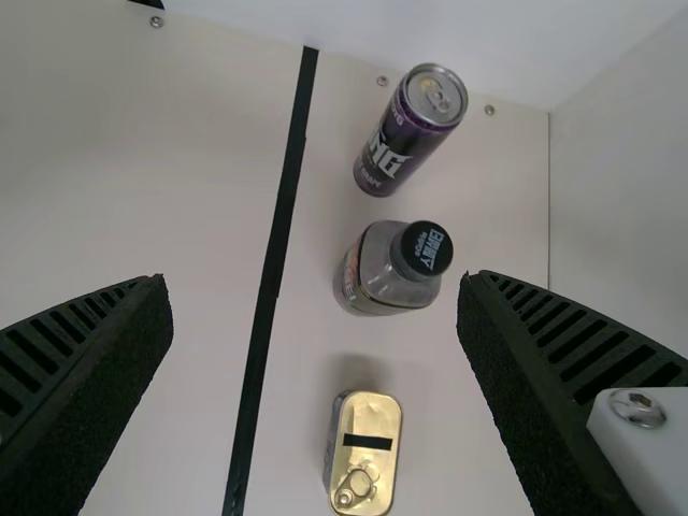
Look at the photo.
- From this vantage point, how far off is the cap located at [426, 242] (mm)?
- 280 millimeters
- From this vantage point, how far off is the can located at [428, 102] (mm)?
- 324 millimeters
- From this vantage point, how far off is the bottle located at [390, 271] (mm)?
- 299 millimeters
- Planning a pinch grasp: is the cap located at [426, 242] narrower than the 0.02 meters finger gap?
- nope
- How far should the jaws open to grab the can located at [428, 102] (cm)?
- 5.1 centimeters
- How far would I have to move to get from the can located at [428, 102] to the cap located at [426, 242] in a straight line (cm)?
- 11.8 centimeters
